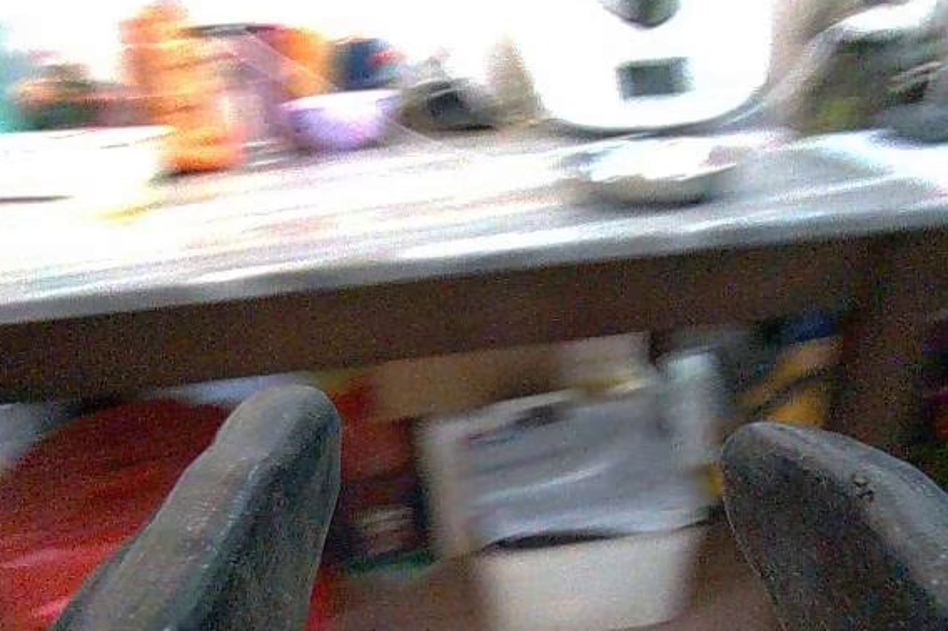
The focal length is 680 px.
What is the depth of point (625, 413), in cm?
112.7
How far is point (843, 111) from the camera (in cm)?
105.5
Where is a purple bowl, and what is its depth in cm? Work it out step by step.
Position in the image: (337, 122)
Edge pixels: (284, 125), (393, 117)
Size in the image = sqrt((393 - 284)**2 + (125 - 117)**2) = 109 px
Actual size ~ 15.1 cm
Distance from the camera = focal length * actual size / size in the image = 680 * 15.1 / 109 = 94.2 cm
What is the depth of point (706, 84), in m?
0.86
